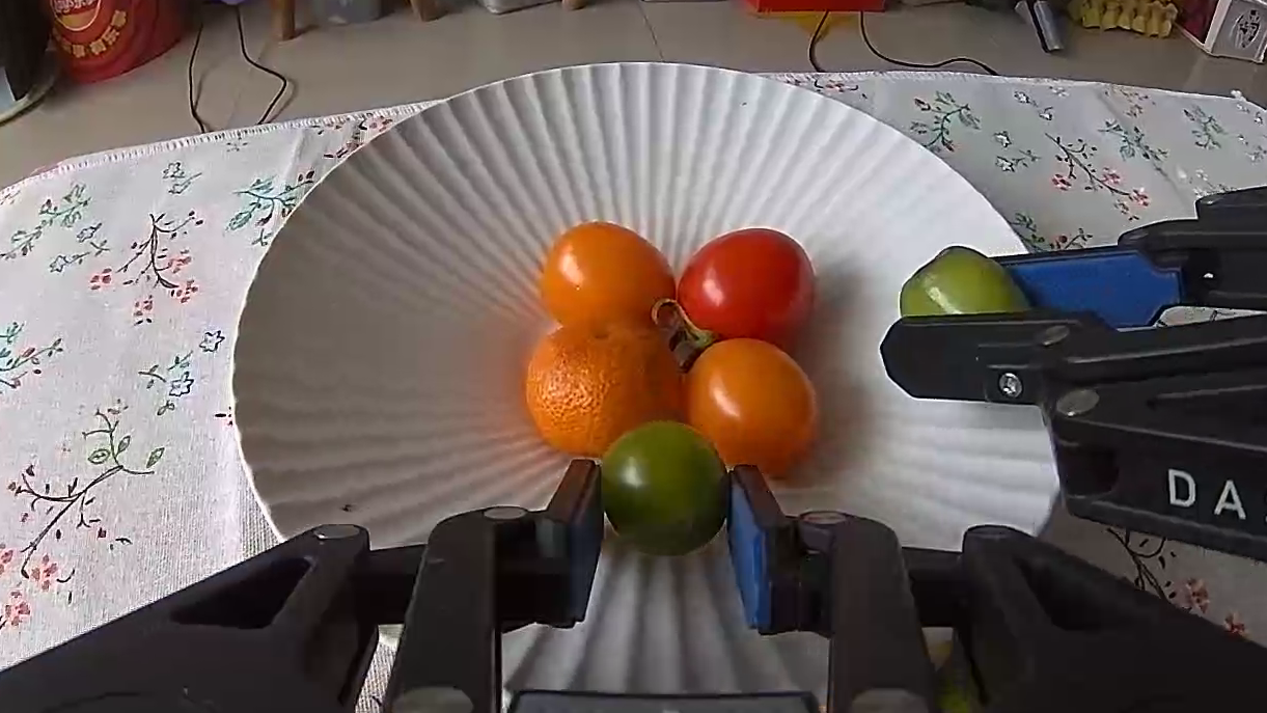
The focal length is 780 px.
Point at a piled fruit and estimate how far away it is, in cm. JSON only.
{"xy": [677, 383], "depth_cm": 18.0}
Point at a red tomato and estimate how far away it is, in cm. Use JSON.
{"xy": [746, 284], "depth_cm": 19.5}
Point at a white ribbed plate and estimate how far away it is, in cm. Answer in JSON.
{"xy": [394, 322], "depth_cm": 19.7}
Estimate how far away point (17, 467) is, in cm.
17.5
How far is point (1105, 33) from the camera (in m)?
1.262
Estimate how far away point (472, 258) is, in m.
0.220
